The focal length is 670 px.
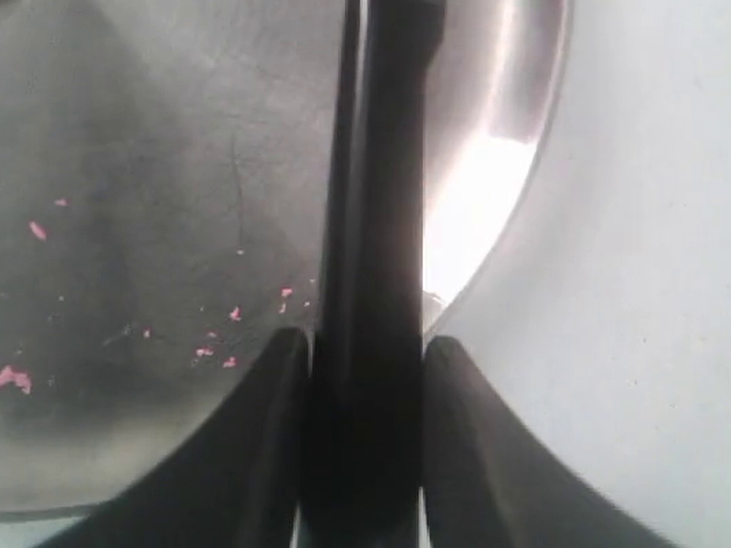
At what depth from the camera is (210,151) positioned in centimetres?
18.4

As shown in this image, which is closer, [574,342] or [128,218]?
[128,218]

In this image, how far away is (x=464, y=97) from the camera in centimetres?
20.7

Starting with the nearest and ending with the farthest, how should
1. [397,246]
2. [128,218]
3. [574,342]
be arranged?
[397,246]
[128,218]
[574,342]

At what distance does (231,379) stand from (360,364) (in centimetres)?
8.4

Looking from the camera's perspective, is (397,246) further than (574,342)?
No

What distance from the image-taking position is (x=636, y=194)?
0.240 m

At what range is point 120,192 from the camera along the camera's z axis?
0.583ft

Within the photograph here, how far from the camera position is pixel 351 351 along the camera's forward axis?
4.47 inches

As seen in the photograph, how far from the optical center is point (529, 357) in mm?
233

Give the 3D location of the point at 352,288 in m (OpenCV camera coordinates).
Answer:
(-0.002, 0.002, 0.116)

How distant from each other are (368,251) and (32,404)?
0.109m

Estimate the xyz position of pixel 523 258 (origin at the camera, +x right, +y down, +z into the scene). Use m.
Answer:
(0.054, -0.005, 0.229)

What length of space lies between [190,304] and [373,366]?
0.283ft

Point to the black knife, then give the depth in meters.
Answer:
[383,145], 0.123 meters

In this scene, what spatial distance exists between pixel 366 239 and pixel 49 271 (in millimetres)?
98

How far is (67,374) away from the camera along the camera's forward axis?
0.177 meters

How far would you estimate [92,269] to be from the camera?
17.7 cm

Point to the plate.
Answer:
(6, 381)
